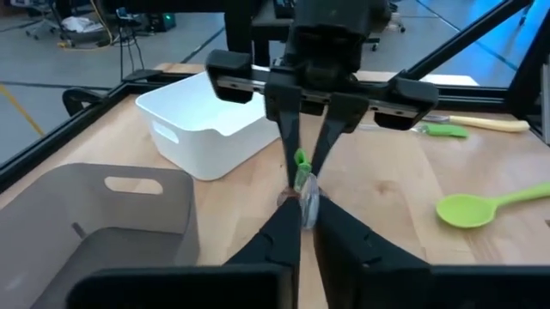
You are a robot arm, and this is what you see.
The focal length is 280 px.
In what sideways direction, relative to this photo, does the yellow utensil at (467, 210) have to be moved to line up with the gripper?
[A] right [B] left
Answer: B
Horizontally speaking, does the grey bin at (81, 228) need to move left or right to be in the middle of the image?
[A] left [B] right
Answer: B
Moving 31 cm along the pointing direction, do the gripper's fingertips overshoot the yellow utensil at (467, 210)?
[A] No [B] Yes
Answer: B
